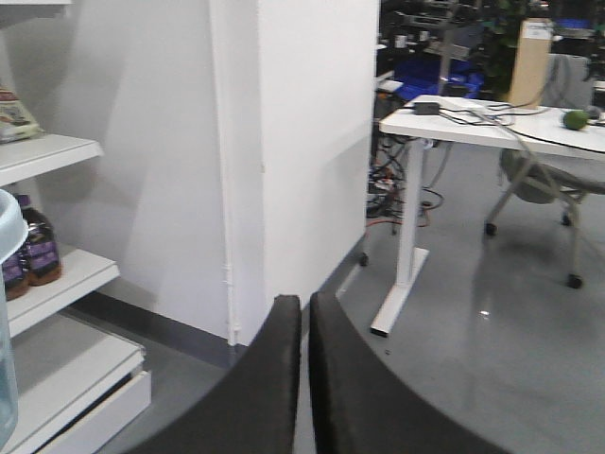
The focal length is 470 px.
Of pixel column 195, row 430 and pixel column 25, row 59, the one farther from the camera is pixel column 25, row 59.
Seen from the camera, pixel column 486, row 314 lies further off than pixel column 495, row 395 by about 0.38 metres.
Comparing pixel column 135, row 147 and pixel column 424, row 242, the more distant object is pixel column 424, row 242.
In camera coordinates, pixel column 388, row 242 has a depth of 2.30 metres.
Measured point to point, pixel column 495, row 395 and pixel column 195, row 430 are 1.52 metres apart.
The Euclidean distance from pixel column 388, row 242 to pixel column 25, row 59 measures 1.65 metres.
